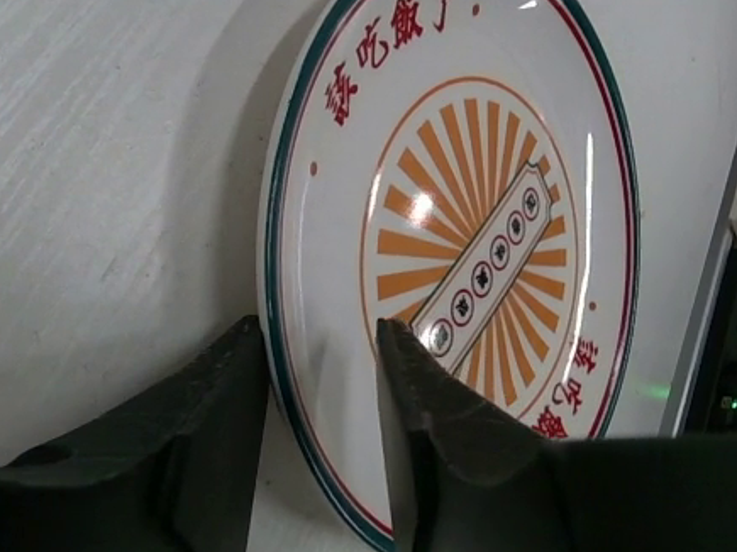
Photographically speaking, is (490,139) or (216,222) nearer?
(216,222)

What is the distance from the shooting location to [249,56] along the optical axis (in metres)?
0.14

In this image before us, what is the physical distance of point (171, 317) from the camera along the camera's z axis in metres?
0.13

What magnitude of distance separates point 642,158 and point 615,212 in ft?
0.22

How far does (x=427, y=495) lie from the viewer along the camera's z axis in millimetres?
61

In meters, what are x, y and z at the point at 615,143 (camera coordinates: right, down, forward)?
(0.088, -0.047, 0.238)

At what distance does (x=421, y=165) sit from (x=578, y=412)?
4.38 inches

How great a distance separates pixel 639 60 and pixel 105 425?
0.28 metres

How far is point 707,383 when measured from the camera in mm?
358

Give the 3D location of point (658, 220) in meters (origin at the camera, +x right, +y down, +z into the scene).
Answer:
(0.134, -0.026, 0.311)

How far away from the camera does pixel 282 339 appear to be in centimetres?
13.4

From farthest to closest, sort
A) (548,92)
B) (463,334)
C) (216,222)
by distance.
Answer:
1. (548,92)
2. (463,334)
3. (216,222)

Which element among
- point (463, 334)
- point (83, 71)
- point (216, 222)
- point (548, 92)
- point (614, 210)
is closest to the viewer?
point (83, 71)

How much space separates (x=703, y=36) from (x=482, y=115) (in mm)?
231

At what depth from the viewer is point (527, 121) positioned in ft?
0.67

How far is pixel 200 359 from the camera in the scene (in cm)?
11.4

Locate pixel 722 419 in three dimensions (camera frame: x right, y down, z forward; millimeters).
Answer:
(187, 76, 358)

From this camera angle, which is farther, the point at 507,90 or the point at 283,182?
the point at 507,90

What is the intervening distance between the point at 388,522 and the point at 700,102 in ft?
0.96

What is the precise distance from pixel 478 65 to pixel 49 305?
132mm

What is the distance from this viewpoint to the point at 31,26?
10.6 centimetres

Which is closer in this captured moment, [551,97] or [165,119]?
[165,119]

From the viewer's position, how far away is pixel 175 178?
126mm
